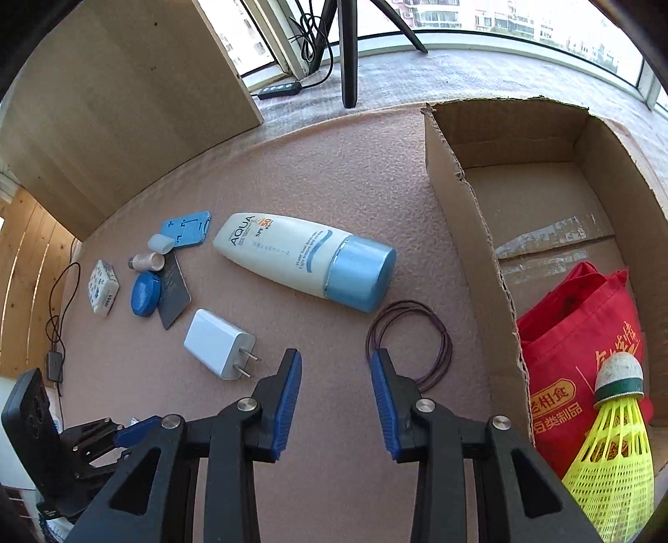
Of the white charger plug near (217, 345) and the cardboard box near (468, 234), which sits deeper in the scene? Return JSON.
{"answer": "white charger plug"}
Is the sunscreen bottle near (305, 261) out past 0.3 m from the camera? Return JSON.
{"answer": false}
What is the true 3D distance from the cardboard box near (468, 234) to the point at (513, 117)? Answer in m. Return JSON.
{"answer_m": 0.109}
Find the distance between the point at (223, 435) and the camera. Answer in m. Return JSON.
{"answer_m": 0.062}
What depth does the camera see the point at (373, 101) at? Answer in m. Return JSON.
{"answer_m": 0.226}
